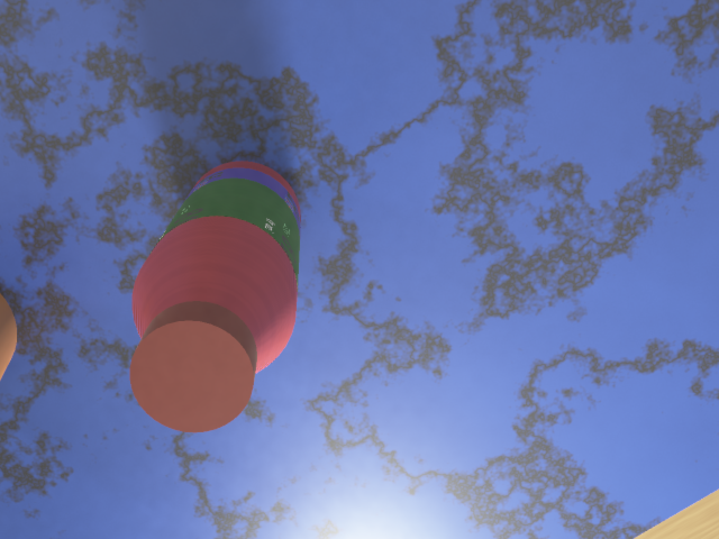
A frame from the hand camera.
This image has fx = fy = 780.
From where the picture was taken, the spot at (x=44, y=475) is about 36.5 centimeters away.
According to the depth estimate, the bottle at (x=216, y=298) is 20.1 centimeters from the camera.
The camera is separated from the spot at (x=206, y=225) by 22.8 centimeters.
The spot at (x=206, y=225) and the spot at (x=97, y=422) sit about 17.3 centimeters from each other.
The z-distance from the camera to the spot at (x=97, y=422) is 35.7 centimeters.
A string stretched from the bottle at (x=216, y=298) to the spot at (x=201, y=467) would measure 19.2 centimeters.
